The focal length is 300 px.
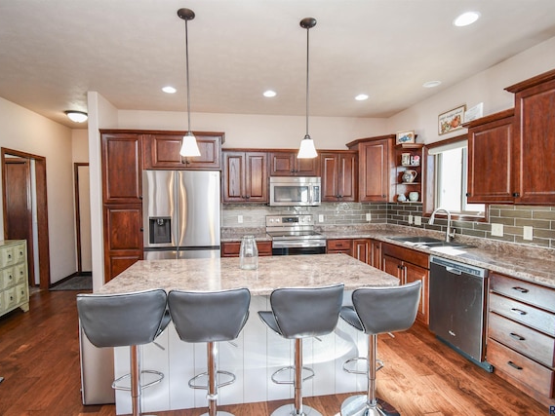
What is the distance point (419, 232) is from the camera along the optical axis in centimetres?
400

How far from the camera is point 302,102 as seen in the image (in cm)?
395

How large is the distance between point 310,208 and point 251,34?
277cm

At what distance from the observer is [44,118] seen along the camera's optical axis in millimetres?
4358

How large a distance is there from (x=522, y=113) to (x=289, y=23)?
185 cm

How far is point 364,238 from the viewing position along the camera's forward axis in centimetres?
413

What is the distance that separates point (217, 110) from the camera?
4.19m

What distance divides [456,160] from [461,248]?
1.14 meters

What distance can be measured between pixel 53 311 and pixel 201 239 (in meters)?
2.12

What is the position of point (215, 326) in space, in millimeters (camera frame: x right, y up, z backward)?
(-306, -580, -1442)

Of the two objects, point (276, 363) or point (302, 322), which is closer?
point (302, 322)

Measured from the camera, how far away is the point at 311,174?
434cm

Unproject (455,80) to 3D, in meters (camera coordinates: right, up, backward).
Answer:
(1.90, 1.37, -3.28)

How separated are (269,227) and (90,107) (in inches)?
108

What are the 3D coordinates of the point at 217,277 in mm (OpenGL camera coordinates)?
(-396, -450, -1925)

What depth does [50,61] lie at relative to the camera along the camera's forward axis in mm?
2642

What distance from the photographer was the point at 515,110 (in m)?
2.35

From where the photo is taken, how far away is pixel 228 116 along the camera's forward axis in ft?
14.3

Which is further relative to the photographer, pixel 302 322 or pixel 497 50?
pixel 497 50

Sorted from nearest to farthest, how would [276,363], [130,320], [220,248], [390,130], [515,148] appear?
[130,320], [276,363], [515,148], [220,248], [390,130]

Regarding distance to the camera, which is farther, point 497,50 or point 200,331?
point 497,50

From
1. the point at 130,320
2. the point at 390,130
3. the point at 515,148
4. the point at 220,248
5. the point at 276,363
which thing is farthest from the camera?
the point at 390,130

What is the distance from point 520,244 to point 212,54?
3.17 m
